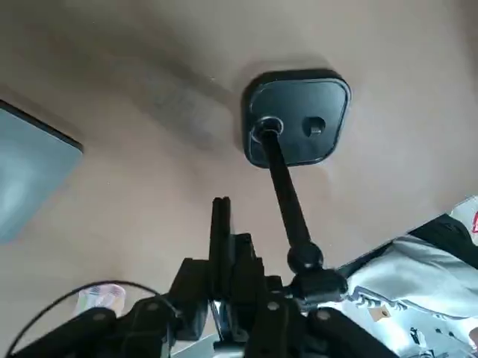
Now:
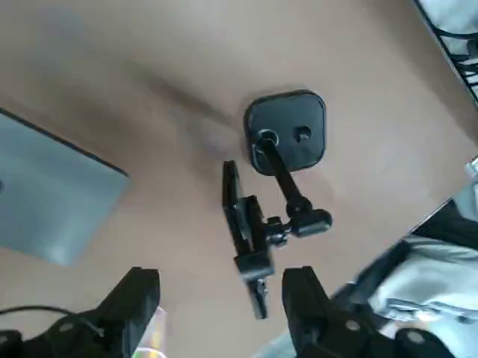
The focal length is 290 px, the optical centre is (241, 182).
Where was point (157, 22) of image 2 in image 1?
out of view
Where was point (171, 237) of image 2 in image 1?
[137, 220]
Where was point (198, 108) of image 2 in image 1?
[184, 75]
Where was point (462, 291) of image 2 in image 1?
[433, 294]
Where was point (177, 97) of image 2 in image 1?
[157, 55]
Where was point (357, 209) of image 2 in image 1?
[353, 210]
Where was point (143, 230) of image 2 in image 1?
[103, 211]
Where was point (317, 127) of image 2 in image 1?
[333, 120]
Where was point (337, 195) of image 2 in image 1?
[335, 194]
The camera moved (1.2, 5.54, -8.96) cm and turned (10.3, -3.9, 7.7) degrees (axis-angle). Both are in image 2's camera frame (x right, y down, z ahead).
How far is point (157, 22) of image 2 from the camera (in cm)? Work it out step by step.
In image 1: out of view, so can't triangulate
Depth ≈ 34.4 cm
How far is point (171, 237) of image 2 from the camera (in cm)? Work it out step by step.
In image 1: (137, 220)
Lens distortion: small
With the camera's turn undone = (137, 220) rotated by (-10.3, 3.9, -7.7) degrees = (164, 286)
Shift in y = 286 - 237 = 49 px
Pixels from centre = 286 - 182 = 104 px
Depth = (focal length · move down - pixels from centre · move ahead) / shift = (290 · 5.54 - 104 · (-8.96)) / 49 = (1606.6 - (-931.84)) / 49 = 2538.44 / 49 = 51.8 cm
